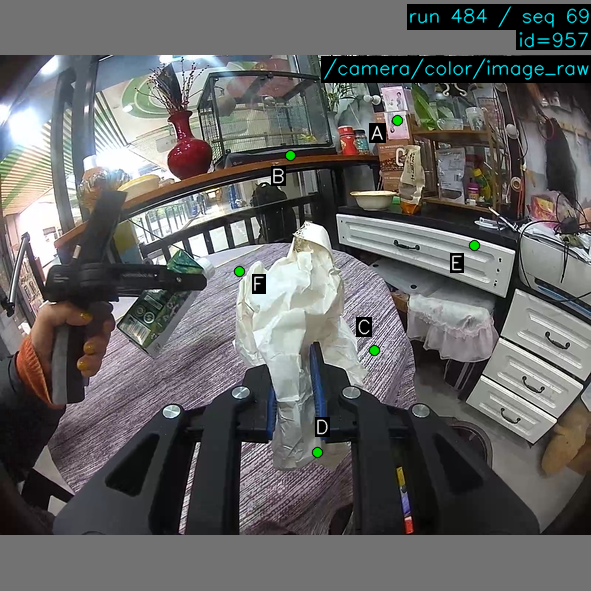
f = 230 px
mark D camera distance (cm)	8.7
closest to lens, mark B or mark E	mark E
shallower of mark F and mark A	mark F
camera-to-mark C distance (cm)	24.9
